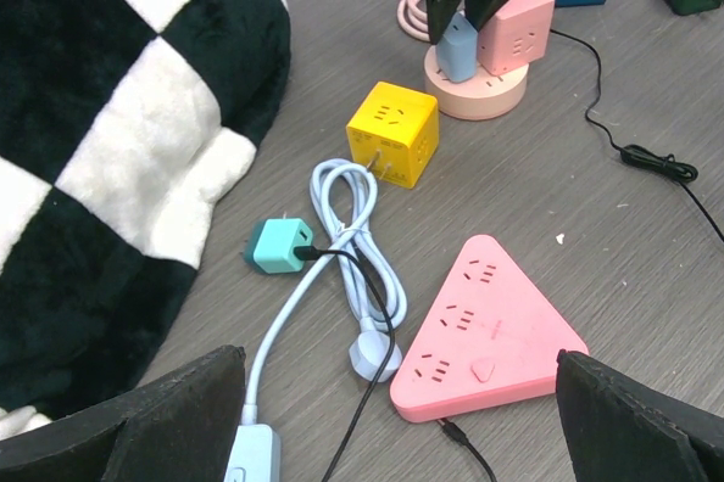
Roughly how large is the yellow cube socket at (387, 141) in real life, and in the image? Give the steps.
Physical span ≈ 7.8 cm
Opposite edges: (371, 172), (416, 91)
Span in pixels = √((416 - 371)² + (172 - 91)²) = 93 px
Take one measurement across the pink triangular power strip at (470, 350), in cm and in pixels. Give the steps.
Physical span ≈ 12.9 cm
Opposite edges: (400, 412), (539, 290)
Span in pixels = √((539 - 400)² + (412 - 290)²) = 185 px
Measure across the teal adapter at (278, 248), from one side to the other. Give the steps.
Physical span ≈ 4.4 cm
Opposite edges: (278, 219), (278, 273)
Span in pixels = 273 - 219 = 54 px
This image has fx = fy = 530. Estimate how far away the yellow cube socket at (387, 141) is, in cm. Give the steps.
Distance = focal length · physical span / span in pixels = 530 · 7.8 / 93 = 44.5 cm
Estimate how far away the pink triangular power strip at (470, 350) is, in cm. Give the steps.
Distance = focal length · physical span / span in pixels = 530 · 12.9 / 185 = 37.0 cm
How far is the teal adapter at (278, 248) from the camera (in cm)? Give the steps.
Distance = focal length · physical span / span in pixels = 530 · 4.4 / 54 = 43.2 cm
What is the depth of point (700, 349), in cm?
38.7
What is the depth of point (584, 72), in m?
0.527
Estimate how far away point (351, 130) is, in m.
0.440
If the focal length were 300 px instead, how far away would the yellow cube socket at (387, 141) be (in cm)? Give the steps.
Distance = focal length · physical span / span in pixels = 300 · 7.8 / 93 = 25.2 cm
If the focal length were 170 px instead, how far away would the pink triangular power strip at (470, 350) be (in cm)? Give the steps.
Distance = focal length · physical span / span in pixels = 170 · 12.9 / 185 = 11.9 cm
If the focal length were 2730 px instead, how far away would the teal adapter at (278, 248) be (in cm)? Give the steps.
Distance = focal length · physical span / span in pixels = 2730 · 4.4 / 54 = 222.4 cm
